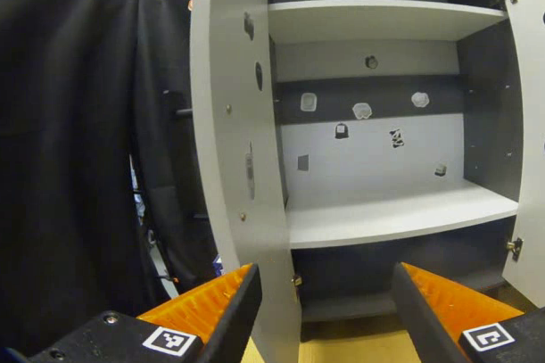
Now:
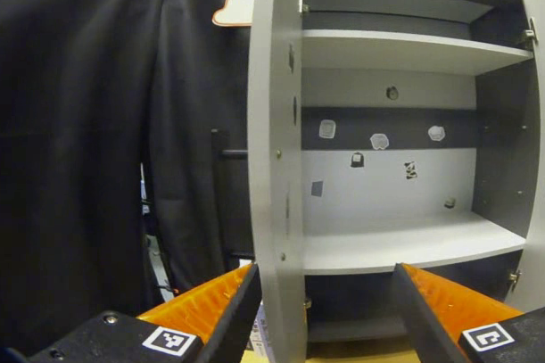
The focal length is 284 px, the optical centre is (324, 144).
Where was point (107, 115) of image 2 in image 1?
[92, 107]
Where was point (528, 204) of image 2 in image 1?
[517, 166]
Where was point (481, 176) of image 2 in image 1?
[470, 140]
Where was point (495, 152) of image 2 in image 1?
[481, 115]
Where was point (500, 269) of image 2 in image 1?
[497, 236]
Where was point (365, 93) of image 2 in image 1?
[344, 64]
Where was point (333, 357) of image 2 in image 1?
[331, 338]
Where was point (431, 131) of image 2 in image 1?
[414, 98]
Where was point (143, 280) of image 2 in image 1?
[142, 273]
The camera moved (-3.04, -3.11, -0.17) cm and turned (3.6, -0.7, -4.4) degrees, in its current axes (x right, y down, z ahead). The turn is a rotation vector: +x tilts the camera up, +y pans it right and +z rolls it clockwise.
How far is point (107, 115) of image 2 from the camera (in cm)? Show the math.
Same point in image 1: (92, 107)
Lens distortion: too large to triangulate
Estimated depth ≈ 52.1 cm
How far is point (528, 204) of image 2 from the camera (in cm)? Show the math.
Same point in image 1: (517, 166)
Lens distortion: too large to triangulate
Estimated depth ≈ 46.7 cm
